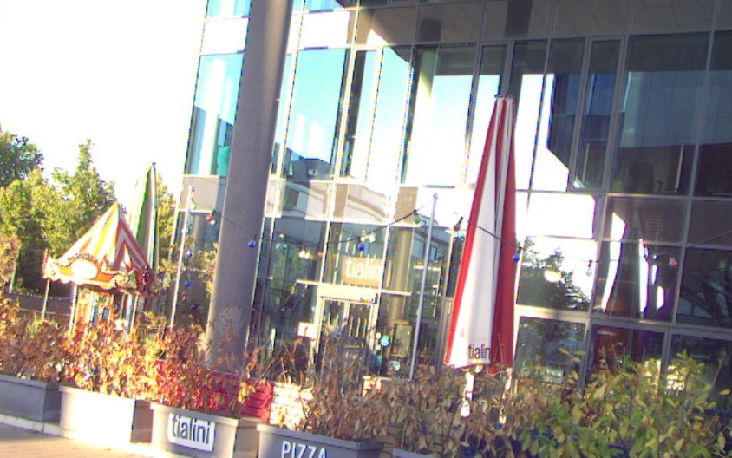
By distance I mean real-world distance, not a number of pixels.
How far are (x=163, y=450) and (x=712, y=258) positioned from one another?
33.8 feet

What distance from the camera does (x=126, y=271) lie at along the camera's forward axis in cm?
1149

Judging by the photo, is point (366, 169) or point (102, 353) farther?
point (366, 169)

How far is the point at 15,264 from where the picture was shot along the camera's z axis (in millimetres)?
11840

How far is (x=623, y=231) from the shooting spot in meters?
14.9

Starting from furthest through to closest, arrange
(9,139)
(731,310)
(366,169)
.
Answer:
(9,139) → (366,169) → (731,310)

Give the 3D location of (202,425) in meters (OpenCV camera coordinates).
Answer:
(-1.51, 1.73, 7.66)

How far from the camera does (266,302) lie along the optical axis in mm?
18006

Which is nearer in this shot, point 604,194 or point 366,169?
point 604,194

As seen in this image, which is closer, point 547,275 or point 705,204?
point 705,204

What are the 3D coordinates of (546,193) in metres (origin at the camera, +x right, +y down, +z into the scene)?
(3.18, -0.58, 15.63)

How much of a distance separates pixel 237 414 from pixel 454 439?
2140mm

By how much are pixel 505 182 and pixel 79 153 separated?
78.4 ft

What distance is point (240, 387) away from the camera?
8083mm

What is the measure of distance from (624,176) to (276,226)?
7036 millimetres

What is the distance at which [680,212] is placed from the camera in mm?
14624

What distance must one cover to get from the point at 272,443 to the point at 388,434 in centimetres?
108

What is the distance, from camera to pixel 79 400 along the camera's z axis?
8.38 metres

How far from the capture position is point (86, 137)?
31.4 meters

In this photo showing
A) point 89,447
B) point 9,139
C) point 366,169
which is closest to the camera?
point 89,447

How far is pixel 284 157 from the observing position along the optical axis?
1832 centimetres

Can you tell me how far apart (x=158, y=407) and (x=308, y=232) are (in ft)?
39.1

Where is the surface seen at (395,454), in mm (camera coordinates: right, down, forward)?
(240, 1766, 6842)
